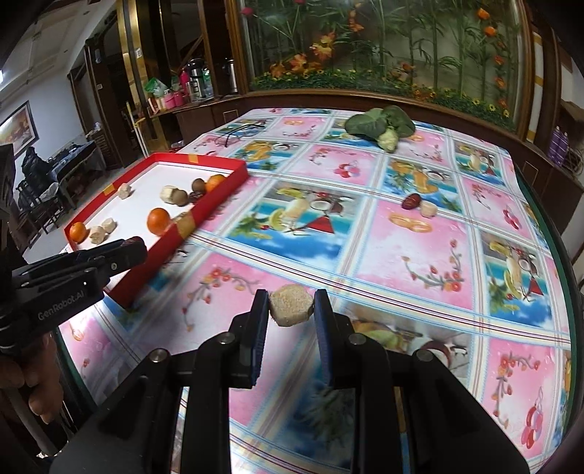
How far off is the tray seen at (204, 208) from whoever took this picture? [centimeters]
Roughly 26.1cm.
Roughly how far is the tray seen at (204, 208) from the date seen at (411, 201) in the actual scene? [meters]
Roughly 0.251m.
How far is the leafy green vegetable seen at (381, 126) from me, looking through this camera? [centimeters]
Roughly 34.9cm.
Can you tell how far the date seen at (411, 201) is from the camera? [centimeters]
Roughly 23.8cm.
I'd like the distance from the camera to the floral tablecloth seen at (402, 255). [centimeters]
Roughly 19.9cm.
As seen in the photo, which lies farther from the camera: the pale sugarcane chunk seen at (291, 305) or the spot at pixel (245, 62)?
The spot at pixel (245, 62).
